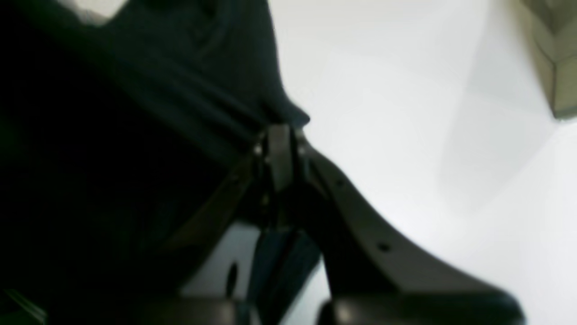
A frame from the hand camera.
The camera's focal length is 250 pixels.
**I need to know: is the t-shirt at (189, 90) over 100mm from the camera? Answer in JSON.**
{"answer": true}

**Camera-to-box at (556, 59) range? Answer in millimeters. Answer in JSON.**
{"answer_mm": 387}

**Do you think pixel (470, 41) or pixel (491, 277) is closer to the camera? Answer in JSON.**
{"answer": "pixel (491, 277)"}

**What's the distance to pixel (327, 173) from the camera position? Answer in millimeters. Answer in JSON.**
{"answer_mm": 89}

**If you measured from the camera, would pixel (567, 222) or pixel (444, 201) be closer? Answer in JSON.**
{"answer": "pixel (444, 201)"}

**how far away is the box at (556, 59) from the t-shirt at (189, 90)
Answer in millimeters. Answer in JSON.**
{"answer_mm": 555}

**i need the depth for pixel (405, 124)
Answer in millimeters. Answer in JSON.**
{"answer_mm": 269}

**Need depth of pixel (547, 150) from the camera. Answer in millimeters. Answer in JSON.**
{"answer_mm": 345}

